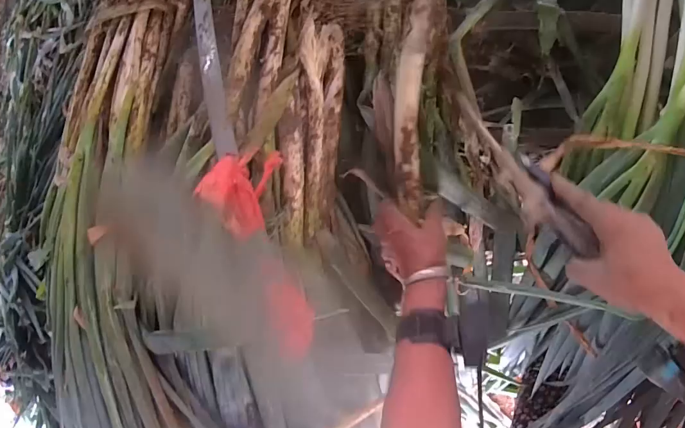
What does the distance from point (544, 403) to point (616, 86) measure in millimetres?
532

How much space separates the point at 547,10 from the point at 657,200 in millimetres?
291

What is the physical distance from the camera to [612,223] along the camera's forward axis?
26.9 centimetres

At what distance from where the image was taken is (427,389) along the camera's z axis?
332mm

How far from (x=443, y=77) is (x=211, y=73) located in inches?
12.08

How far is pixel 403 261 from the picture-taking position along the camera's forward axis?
0.427 meters

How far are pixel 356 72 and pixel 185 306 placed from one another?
392 mm

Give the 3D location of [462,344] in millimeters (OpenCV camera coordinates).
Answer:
(119, 132, 372)

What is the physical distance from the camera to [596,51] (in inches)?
24.48

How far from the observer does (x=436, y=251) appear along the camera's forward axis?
42.4 centimetres

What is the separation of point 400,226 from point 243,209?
0.177m

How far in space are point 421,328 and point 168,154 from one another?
0.362 metres

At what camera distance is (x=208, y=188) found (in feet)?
1.193

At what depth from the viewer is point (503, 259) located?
567mm

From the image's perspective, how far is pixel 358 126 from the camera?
0.537 meters

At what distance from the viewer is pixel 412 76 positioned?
416mm

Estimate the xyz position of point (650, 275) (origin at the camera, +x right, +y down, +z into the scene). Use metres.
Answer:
(0.231, 0.043, 0.231)

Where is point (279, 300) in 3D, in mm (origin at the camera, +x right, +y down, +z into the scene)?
(-71, 91, 425)
